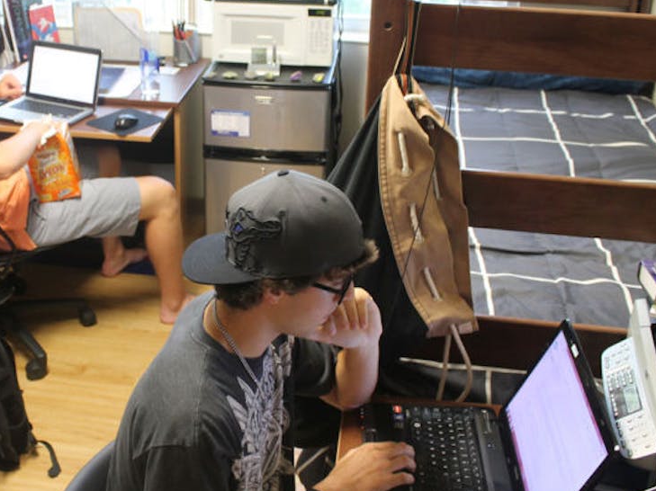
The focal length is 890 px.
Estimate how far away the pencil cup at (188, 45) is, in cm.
378.2
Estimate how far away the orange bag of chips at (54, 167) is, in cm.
295.1
